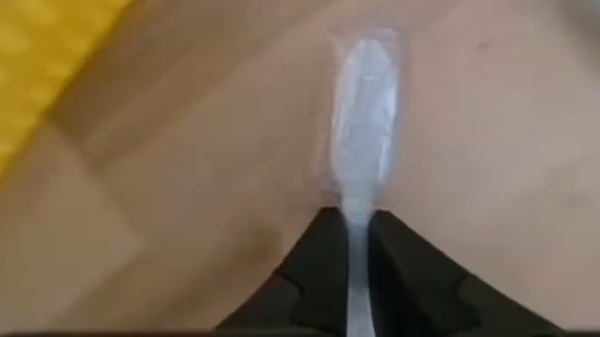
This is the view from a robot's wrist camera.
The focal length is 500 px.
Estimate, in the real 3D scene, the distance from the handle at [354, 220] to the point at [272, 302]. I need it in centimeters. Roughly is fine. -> 4
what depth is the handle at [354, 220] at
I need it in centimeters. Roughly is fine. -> 10
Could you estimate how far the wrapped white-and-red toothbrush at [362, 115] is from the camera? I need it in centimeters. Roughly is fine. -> 12
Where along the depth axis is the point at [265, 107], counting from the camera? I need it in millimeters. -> 122
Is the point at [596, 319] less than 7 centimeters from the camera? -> No
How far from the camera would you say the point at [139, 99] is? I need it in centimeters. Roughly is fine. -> 12
